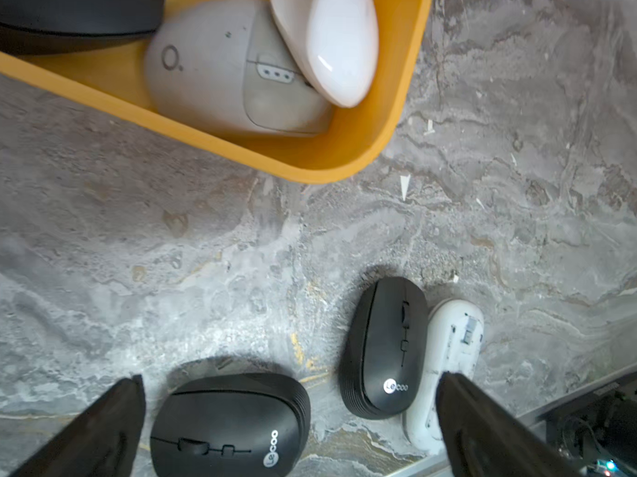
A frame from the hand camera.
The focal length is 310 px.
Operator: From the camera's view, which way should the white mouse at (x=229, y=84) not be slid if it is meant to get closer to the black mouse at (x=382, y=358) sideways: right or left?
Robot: left
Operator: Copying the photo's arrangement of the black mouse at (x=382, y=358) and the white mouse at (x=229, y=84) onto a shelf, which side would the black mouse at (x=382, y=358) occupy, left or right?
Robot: right
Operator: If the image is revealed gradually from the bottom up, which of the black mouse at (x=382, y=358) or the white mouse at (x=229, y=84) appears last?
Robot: the white mouse
